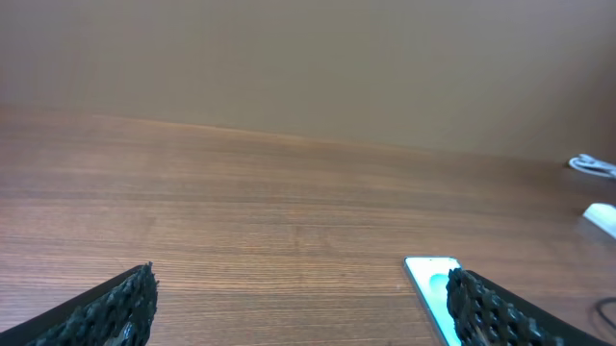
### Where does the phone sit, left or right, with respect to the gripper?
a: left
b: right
b: right

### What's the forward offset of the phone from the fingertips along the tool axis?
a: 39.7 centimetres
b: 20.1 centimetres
b: 20.1 centimetres

